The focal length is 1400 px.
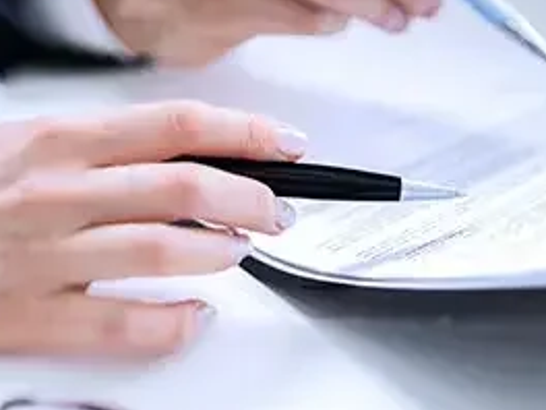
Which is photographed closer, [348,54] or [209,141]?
[209,141]

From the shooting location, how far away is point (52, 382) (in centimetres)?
47

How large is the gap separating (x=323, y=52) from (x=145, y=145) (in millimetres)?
238

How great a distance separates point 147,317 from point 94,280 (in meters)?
0.02

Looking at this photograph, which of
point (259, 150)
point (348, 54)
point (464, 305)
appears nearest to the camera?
point (464, 305)

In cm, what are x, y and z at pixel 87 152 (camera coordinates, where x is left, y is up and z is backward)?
(6, 2, -49)

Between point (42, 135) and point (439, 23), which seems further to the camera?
point (439, 23)

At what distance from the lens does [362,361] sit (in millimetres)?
472

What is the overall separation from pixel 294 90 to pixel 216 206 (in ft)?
0.69

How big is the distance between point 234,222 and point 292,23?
0.22m

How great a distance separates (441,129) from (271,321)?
0.16 meters

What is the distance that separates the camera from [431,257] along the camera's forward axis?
0.45m

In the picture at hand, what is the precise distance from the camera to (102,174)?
0.47 m

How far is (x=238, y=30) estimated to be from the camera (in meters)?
0.67

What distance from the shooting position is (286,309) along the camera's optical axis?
50cm

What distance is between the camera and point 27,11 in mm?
728

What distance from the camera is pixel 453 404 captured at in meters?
0.45

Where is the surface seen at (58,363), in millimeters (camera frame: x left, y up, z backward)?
(71, -53, -476)

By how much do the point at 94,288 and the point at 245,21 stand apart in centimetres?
21

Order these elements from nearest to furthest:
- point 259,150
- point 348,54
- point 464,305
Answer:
point 464,305, point 259,150, point 348,54

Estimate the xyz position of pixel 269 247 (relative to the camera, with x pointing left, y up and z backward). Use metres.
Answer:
(0.00, -0.01, -0.50)

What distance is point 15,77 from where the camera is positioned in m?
0.69
